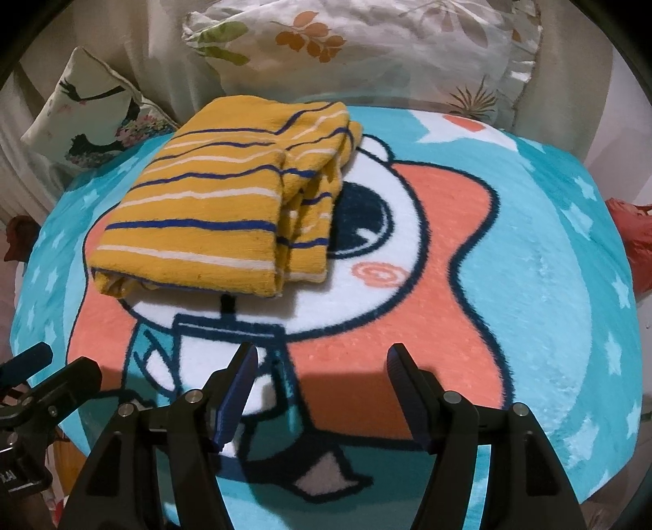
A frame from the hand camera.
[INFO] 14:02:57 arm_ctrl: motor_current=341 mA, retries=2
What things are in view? In view are a folded yellow striped garment, a blue blanket with a cartoon character and stars, leaf-print and smaller patterned pillows, and black gripper fingers.
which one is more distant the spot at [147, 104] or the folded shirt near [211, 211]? The spot at [147, 104].
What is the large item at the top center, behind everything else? It is a white pillow with a leaf print.
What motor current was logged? 341 mA
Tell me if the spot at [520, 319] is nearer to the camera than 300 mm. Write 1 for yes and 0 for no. 1
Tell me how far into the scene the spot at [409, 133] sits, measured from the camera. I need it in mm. Approx. 245 mm.
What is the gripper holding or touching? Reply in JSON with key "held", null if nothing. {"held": null}
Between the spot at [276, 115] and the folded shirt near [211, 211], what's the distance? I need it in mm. Approx. 133 mm.
